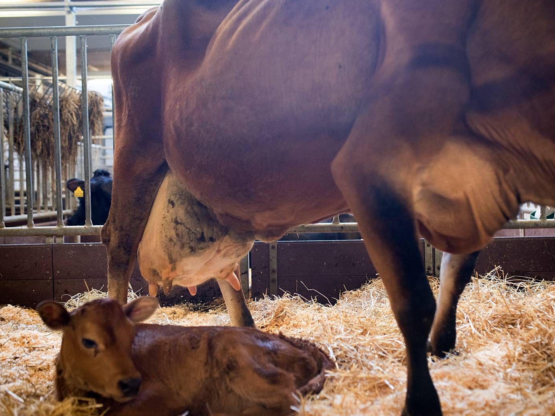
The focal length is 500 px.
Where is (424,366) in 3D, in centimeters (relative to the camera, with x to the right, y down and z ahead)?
(47, 51, 161)

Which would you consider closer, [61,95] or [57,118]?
[57,118]

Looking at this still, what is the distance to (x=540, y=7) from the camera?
144cm

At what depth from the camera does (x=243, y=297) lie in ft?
10.5

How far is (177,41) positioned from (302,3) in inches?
32.1

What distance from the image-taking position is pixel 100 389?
1751mm

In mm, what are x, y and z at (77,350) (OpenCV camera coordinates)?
(-721, 513, 1801)

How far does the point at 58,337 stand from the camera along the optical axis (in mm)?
3272

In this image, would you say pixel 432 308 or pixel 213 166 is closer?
pixel 432 308

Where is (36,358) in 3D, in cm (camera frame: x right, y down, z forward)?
(-134, 83, 277)

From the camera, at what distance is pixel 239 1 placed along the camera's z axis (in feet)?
7.45

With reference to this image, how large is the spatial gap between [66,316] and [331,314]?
1692 millimetres

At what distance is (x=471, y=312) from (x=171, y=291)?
2.39 meters

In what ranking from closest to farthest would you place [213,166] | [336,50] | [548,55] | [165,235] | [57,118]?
[548,55] → [336,50] → [213,166] → [165,235] → [57,118]

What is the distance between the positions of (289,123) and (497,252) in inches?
110

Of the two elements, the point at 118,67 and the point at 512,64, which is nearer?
the point at 512,64

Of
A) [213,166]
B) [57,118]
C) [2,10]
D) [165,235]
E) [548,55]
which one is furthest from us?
[2,10]

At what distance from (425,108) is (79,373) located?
1479 mm

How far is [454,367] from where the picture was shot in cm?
211

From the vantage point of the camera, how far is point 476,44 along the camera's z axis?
59.8 inches

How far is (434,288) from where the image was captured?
12.1ft

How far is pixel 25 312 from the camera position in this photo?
3.89 meters

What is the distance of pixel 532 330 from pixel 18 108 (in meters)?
7.49
